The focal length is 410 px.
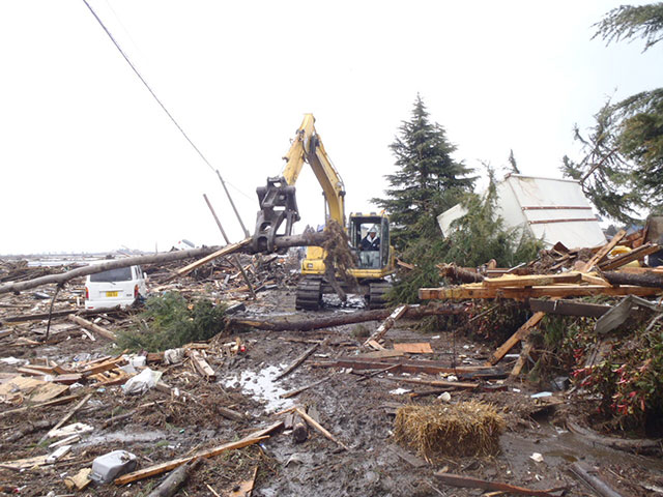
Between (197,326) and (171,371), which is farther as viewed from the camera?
(197,326)

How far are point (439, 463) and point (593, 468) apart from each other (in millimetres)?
1360

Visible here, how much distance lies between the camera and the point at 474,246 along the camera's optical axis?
34.4ft

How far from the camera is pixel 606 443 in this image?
412 centimetres

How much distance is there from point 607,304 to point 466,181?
17532 millimetres

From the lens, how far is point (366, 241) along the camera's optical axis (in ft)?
45.6

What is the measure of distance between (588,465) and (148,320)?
1081cm

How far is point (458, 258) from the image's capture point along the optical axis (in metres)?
10.6

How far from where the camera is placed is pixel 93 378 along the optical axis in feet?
22.5

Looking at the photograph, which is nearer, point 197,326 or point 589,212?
point 197,326

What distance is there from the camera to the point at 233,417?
17.1 feet

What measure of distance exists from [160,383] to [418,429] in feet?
14.1

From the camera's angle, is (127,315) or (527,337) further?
(127,315)

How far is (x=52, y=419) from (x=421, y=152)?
62.5 ft

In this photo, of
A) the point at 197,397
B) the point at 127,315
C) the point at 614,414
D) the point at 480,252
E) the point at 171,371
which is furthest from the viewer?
the point at 127,315

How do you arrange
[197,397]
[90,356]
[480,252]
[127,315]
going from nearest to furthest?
[197,397]
[90,356]
[480,252]
[127,315]

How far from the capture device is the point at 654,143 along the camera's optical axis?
967cm

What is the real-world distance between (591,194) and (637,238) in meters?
8.94

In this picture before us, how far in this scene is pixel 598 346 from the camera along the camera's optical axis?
14.5ft

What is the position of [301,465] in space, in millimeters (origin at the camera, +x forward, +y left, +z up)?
(4078, 297, -2183)

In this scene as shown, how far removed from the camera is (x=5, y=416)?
207 inches

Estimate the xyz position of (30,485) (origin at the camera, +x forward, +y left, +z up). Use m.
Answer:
(3.73, 2.77, -2.18)

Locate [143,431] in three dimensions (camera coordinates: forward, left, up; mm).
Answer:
(4977, 2307, -2244)
